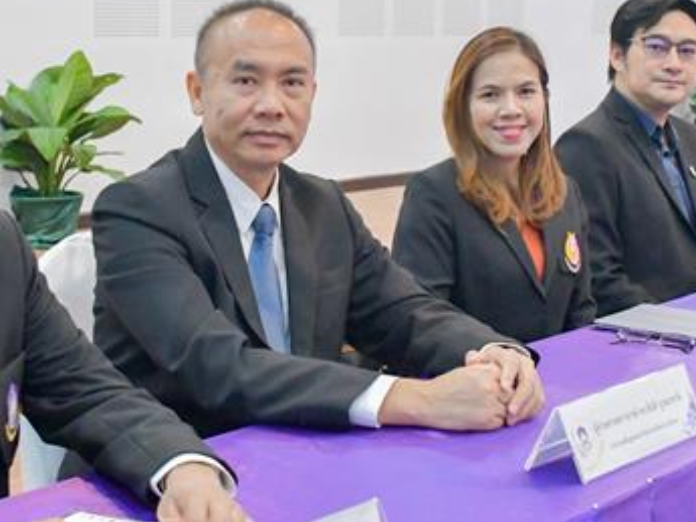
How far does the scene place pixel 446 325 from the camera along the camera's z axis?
212 cm

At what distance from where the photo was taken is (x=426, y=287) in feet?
8.56

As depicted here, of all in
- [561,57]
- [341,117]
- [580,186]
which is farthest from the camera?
[561,57]

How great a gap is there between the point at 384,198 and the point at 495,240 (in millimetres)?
6082

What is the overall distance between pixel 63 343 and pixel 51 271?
1.81 feet

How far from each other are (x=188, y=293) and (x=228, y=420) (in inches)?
8.1

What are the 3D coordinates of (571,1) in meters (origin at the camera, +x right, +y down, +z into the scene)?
(1.93, -2.25, 10.57)

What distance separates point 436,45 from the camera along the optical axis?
30.8 feet

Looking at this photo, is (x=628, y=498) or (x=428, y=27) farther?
(x=428, y=27)

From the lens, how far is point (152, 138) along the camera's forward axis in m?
7.53

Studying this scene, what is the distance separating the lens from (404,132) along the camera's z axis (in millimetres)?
9313

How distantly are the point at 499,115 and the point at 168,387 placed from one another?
105 cm

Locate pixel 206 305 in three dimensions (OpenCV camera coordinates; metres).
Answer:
(-0.22, 0.07, 1.89)

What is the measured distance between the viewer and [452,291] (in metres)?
2.67

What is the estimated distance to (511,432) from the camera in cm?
170

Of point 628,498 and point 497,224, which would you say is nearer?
point 628,498

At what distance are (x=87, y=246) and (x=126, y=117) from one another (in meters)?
4.59

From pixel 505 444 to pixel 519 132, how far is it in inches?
45.0

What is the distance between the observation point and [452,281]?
2653 mm

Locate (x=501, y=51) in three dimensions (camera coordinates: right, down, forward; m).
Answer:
(0.33, -0.46, 2.68)

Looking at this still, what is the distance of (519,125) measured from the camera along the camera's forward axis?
104 inches

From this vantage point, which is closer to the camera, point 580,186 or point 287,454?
point 287,454

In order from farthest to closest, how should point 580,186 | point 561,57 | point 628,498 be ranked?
point 561,57
point 580,186
point 628,498
